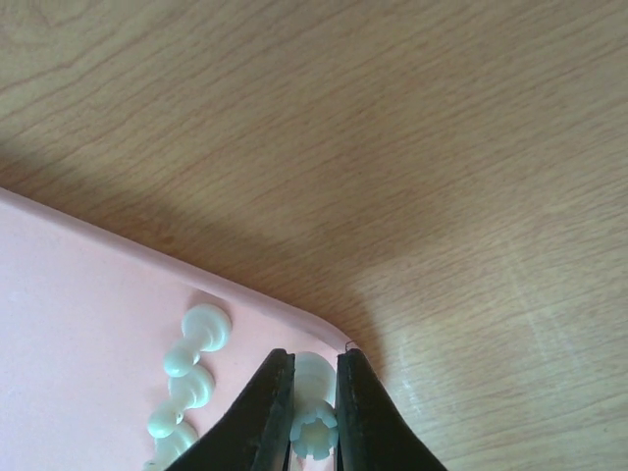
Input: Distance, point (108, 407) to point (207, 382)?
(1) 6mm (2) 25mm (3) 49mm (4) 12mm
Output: (3)
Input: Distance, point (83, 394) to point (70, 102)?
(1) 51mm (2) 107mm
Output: (2)
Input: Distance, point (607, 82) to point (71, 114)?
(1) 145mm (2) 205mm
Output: (1)
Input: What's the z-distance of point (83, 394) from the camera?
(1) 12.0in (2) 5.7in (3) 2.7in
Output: (2)
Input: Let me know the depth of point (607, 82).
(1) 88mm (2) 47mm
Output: (1)
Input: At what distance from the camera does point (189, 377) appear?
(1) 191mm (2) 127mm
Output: (2)
